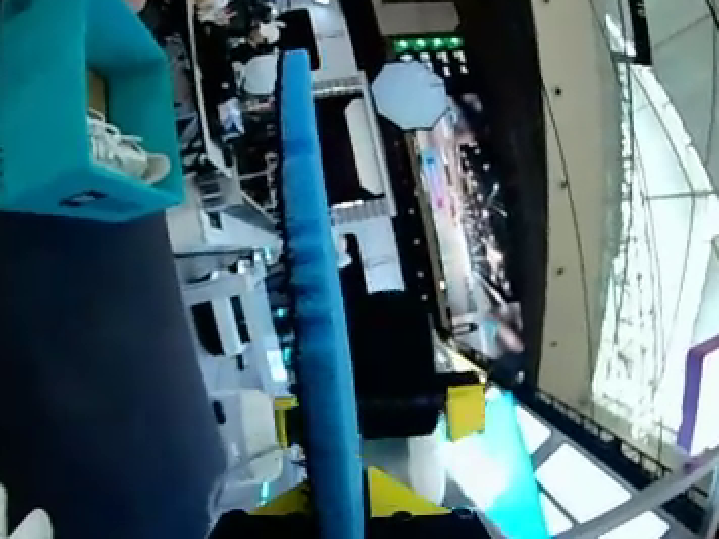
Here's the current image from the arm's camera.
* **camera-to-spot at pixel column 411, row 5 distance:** 22 feet
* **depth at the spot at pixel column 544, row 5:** 16 feet
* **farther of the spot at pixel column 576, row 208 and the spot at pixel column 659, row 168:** the spot at pixel column 576, row 208
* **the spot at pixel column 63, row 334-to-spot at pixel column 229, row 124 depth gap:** 6 feet
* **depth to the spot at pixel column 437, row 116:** 16 feet
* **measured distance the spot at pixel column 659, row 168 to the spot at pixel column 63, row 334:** 20 feet
